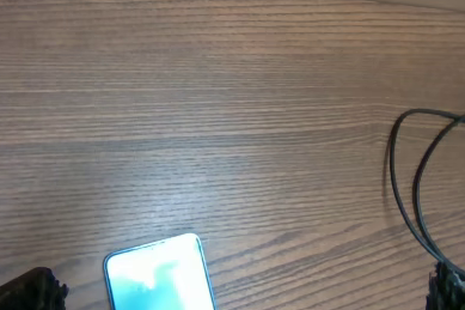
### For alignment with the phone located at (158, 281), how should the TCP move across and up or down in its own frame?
Left 69 millimeters; down 151 millimeters

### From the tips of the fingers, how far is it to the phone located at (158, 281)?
Around 227 millimeters

